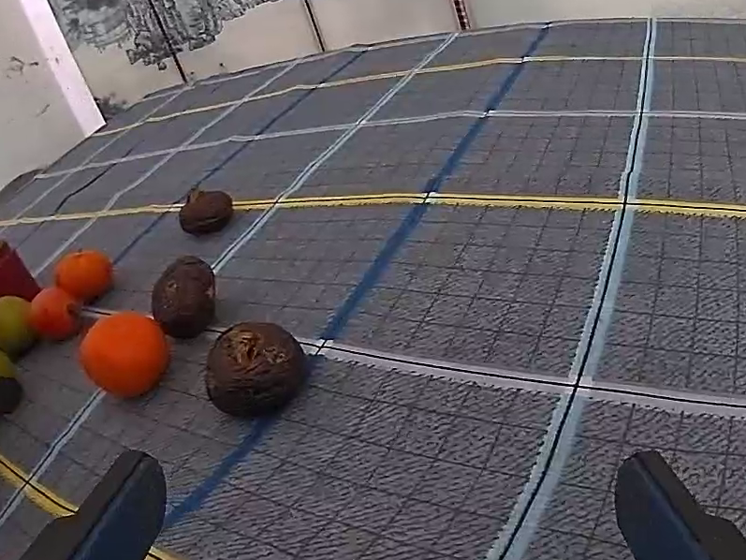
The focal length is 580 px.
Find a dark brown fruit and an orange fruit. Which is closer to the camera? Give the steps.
Dark brown fruit: pixel (255, 366), depth: about 20.5 cm
Orange fruit: pixel (124, 349), depth: about 23.0 cm
Depths: 20.5 < 23.0
Answer: dark brown fruit
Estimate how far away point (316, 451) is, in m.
0.191
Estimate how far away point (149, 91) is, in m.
1.588
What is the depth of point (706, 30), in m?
0.412
